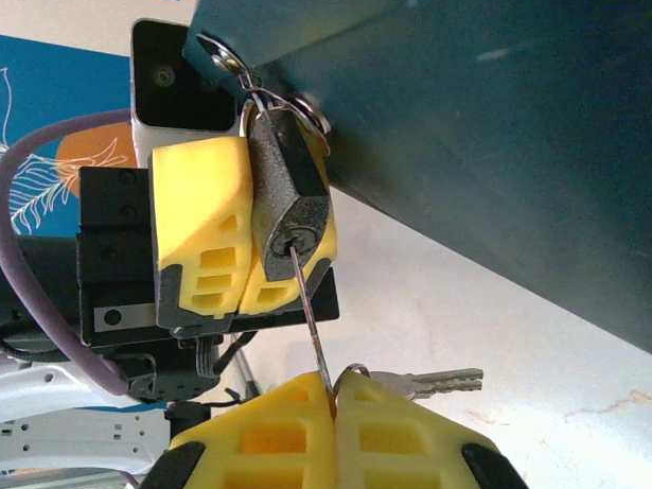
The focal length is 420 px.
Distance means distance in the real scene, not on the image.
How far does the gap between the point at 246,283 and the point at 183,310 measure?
0.022 m

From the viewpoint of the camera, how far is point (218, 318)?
0.145 metres

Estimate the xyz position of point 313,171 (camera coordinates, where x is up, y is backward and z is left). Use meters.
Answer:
(0.016, -0.089, 0.003)

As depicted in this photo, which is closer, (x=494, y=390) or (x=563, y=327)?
(x=563, y=327)

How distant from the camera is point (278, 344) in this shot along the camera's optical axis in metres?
0.546

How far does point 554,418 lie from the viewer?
0.506 ft

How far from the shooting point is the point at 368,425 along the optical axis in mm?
70

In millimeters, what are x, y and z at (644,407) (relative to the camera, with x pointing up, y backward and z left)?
(-50, -126, -97)

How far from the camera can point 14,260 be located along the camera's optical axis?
148mm

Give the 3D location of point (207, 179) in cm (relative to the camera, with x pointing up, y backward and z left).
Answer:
(1.6, -10.5, 3.0)

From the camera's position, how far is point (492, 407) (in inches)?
7.26

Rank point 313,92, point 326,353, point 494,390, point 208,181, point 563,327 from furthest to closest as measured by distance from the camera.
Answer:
point 326,353
point 494,390
point 563,327
point 208,181
point 313,92

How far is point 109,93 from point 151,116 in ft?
2.134

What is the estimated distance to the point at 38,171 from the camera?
0.689 meters

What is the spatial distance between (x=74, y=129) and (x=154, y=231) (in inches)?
4.76

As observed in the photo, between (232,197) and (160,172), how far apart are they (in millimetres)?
28

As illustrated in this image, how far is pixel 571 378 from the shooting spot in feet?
0.487

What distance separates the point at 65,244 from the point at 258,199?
0.168 metres

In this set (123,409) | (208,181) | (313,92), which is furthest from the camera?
(123,409)

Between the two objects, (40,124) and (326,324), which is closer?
(326,324)

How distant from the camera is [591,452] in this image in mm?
141

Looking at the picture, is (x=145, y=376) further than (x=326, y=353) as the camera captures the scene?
No

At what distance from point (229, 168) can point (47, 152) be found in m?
0.749
